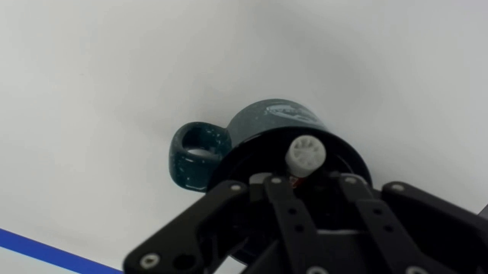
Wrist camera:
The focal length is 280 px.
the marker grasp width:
0.023 m
